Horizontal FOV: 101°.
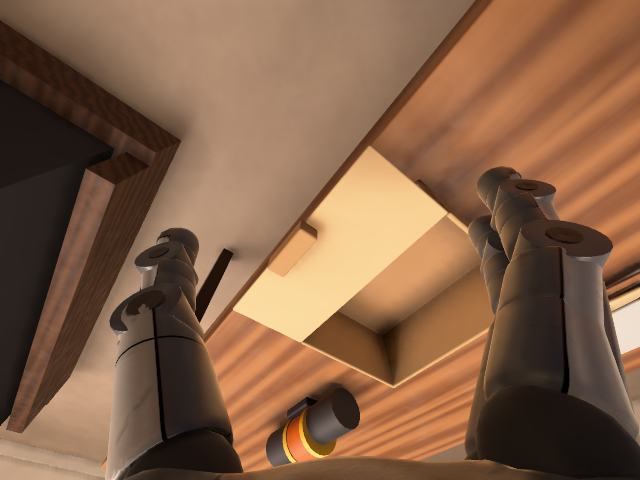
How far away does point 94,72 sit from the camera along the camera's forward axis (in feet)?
2.828

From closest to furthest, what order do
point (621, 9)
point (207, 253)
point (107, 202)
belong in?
point (621, 9) < point (107, 202) < point (207, 253)

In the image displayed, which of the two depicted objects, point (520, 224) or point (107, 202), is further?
point (107, 202)

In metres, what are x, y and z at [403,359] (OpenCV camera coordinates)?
(0.097, 0.138, 0.307)

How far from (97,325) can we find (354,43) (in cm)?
187.2

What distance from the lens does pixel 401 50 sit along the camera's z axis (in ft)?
2.721

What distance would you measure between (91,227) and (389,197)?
87.1cm

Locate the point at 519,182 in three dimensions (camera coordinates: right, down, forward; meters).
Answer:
(0.072, -0.021, 0.096)

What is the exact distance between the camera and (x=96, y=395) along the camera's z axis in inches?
74.35

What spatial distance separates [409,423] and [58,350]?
137.1cm

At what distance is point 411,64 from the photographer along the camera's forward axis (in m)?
0.848

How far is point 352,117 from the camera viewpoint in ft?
3.053

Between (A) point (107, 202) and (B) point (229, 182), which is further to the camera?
(B) point (229, 182)

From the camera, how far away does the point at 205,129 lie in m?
0.953

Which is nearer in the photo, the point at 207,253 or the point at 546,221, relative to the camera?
the point at 546,221

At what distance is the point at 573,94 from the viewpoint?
0.208 m

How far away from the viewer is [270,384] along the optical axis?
0.422 m

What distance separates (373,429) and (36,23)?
1.414 meters

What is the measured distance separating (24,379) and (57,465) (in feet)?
6.990

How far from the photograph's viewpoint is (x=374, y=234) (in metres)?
0.194

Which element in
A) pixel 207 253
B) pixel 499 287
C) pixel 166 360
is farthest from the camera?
pixel 207 253

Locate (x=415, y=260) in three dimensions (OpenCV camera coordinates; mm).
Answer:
(104, 22, 290)

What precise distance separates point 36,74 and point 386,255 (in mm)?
1024
